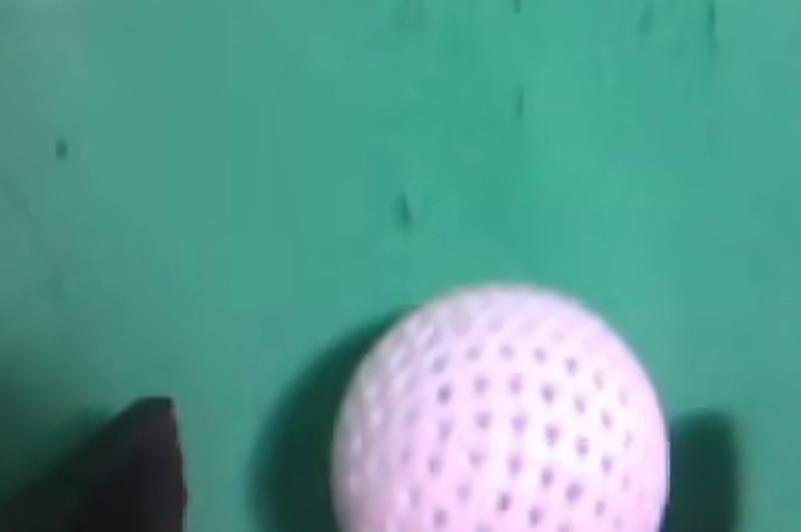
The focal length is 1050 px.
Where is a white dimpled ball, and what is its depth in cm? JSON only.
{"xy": [499, 462], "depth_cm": 11.8}
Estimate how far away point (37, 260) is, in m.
0.150
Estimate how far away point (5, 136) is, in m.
0.147
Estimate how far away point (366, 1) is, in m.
0.140
